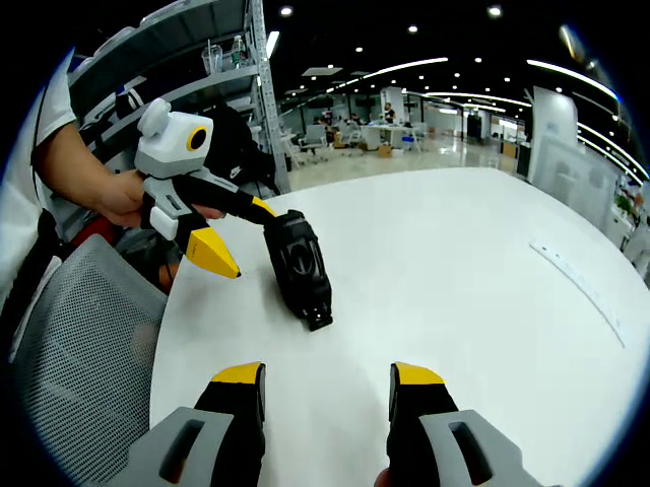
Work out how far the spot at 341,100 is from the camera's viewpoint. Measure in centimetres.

The camera is separated from the spot at 341,100 by 464.5 cm.

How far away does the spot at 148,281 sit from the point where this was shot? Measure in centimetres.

From the viewpoint of this photo, the spot at 148,281 is 24.4 cm away.

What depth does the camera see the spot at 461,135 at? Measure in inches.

The spot at 461,135 has a depth from the camera of 170.6 in.

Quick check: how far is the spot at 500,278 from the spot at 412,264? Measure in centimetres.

The actual distance between the spot at 500,278 and the spot at 412,264 is close to 12.1 cm.

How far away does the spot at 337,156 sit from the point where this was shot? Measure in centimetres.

The camera sees the spot at 337,156 at a depth of 402.6 cm.

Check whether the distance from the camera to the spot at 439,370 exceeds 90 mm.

Yes.

